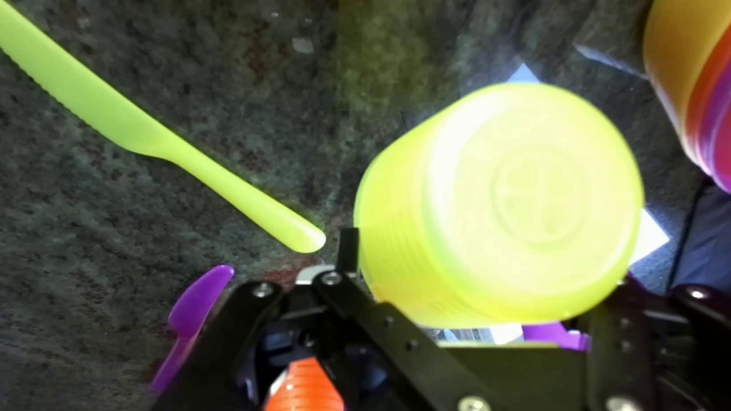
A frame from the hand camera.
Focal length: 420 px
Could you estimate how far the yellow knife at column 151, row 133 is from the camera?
approx. 17.3 centimetres
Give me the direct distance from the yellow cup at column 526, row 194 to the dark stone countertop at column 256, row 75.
approx. 11.2 centimetres
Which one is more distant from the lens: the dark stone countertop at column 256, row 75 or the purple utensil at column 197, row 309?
the purple utensil
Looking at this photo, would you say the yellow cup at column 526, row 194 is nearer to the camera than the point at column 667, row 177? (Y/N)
Y
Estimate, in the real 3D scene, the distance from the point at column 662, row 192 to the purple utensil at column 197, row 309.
approx. 30.0 centimetres
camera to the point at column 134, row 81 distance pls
approx. 15.9 centimetres
